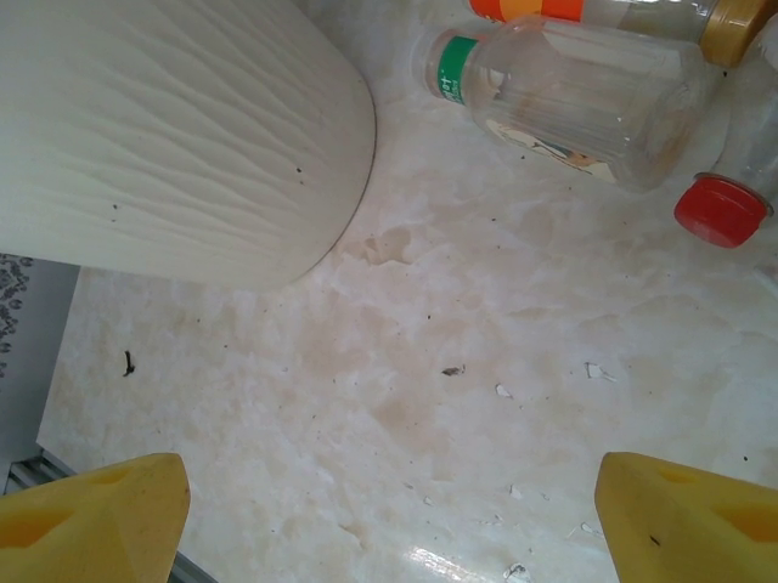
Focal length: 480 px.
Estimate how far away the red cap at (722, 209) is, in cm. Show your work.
Real size: about 2.5 cm
Endpoints: (705, 240), (738, 183)
Size in pixels = sqrt((738 - 705)^2 + (240 - 183)^2) = 66 px
Depth = focal length * real size / size in pixels = 480 * 2.5 / 66 = 18.2 cm
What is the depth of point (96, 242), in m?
0.259
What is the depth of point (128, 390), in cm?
50.8
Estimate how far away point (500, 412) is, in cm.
26.9
